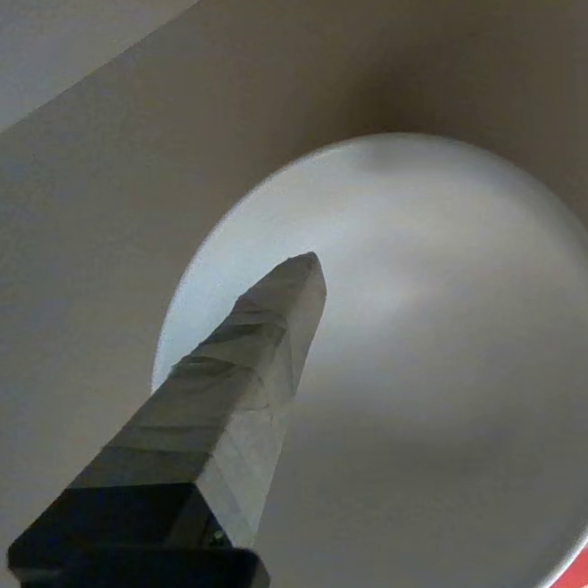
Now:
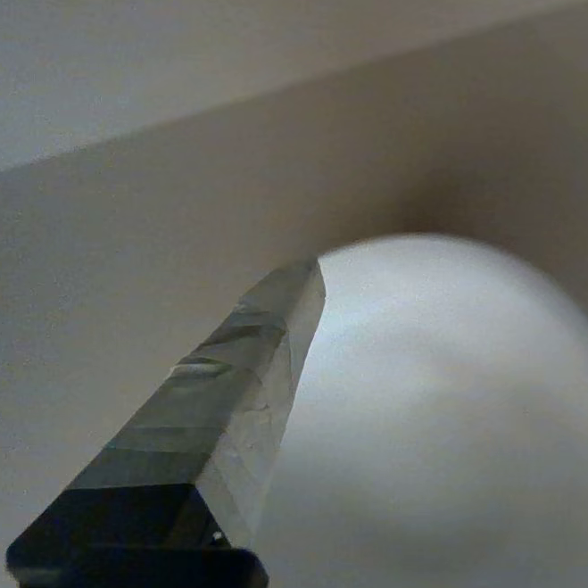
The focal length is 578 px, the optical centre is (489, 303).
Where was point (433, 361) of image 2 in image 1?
[409, 266]
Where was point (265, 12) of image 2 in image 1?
out of view
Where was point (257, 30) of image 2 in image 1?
out of view
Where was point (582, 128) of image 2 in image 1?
out of view
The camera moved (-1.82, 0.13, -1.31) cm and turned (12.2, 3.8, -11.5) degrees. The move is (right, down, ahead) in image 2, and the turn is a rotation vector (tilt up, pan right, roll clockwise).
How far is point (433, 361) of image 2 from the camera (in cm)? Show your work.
In image 1: (409, 266)
Lens distortion: small
Corrected for the turn = (409, 266) rotated by (-12.2, -3.8, 11.5) degrees = (366, 370)
Disparity in x = 366 − 433 = -67 px
Pixels from centre = 366 − 489 = -123 px
Depth = (focal length × move right − pixels from centre × move ahead) / disparity = (578 × (-1.82) − (-123) × (-1.31)) / (-67) = (-1051.96 − 161.13) / (-67) = -1213.09 / (-67) = 18.1 cm
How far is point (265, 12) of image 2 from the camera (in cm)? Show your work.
In image 1: out of view, so can't triangulate
Estimated depth ≈ 24.8 cm
